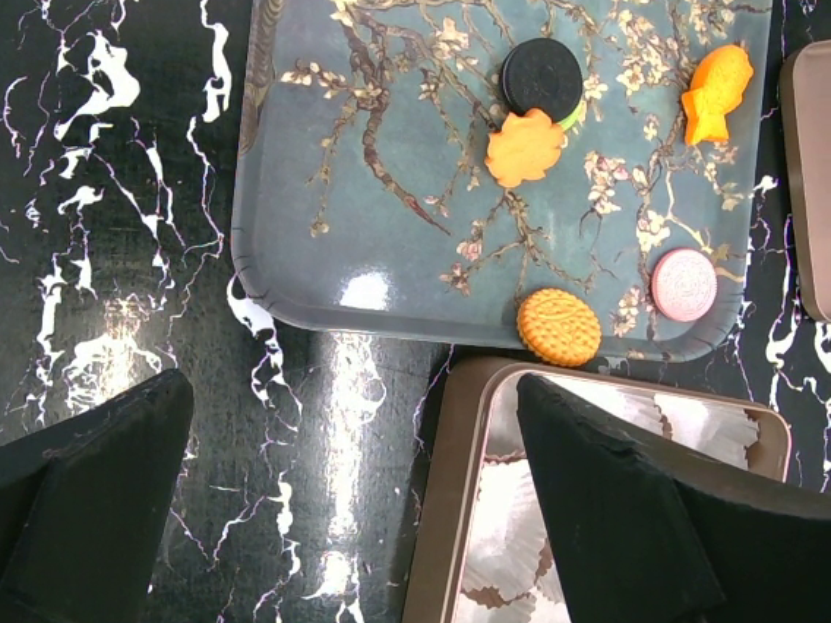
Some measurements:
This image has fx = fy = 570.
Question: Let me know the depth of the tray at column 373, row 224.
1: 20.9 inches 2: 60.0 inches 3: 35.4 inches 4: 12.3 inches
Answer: 4: 12.3 inches

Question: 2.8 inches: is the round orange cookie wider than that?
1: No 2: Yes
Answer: 1: No

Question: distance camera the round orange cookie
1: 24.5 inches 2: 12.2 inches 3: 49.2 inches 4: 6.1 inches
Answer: 2: 12.2 inches

